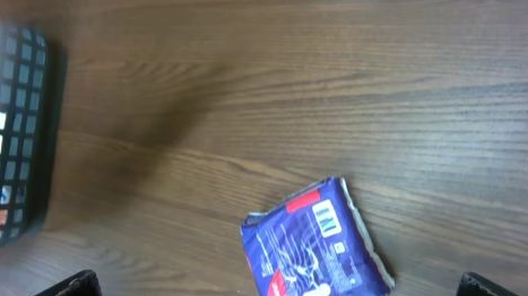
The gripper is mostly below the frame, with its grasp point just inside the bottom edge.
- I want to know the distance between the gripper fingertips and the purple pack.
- 0.275 m.
